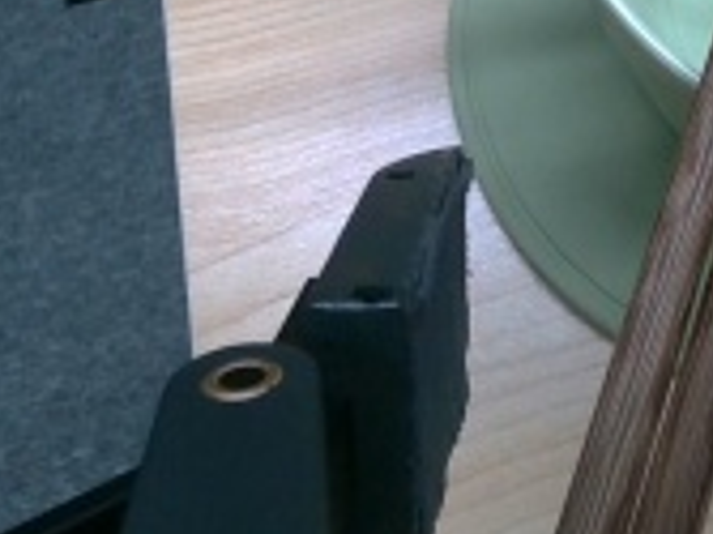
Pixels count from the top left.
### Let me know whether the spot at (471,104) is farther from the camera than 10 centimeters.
Yes.

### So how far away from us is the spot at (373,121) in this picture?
20.1 centimeters.

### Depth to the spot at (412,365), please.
7.8 centimeters.

